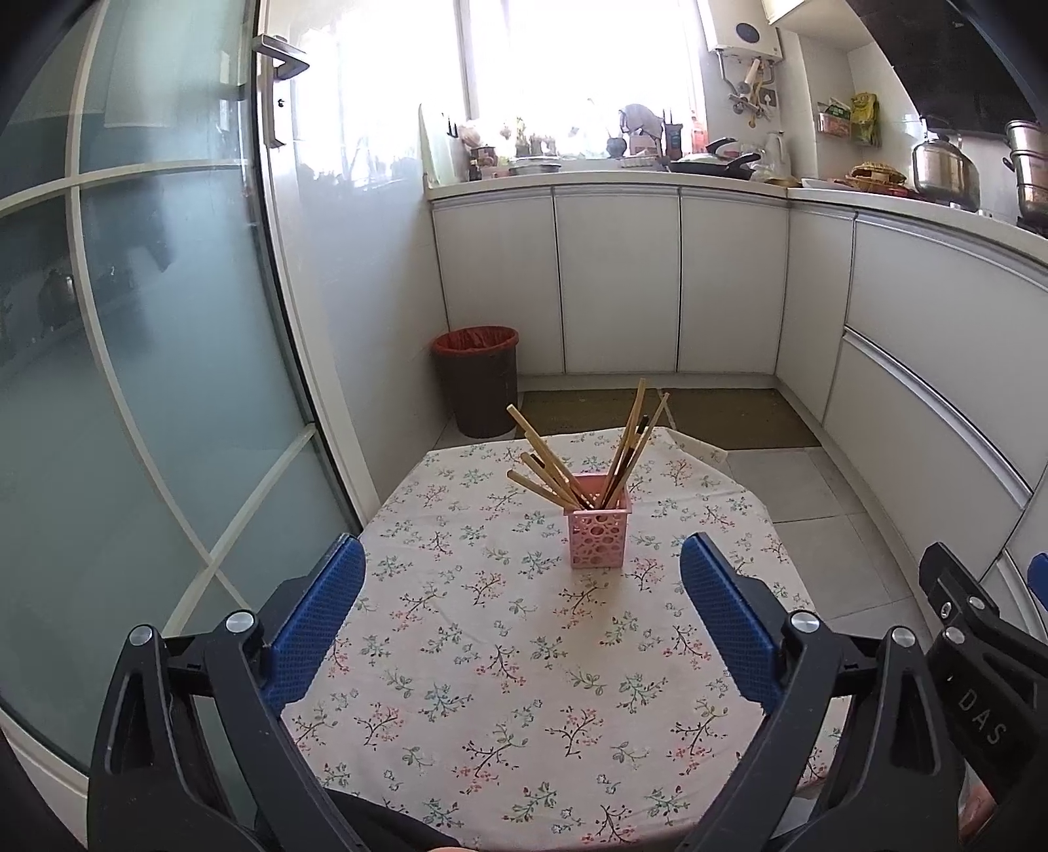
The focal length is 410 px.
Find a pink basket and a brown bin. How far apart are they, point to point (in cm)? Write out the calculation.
Pink basket: pixel (595, 533), depth: about 46.1 cm
Brown bin: pixel (475, 359), depth: about 112.0 cm
Offset in the image plane: about 38.7 cm
Depth offset = 112.0 - 46.1 = 65.9 cm
Straight-line distance = sqrt(offset in the image plane^2 + depth offset^2) = sqrt(38.7^2 + 65.9^2) = 76.4 cm
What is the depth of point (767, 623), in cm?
6.7
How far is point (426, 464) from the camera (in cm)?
71.7
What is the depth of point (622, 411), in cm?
132.5
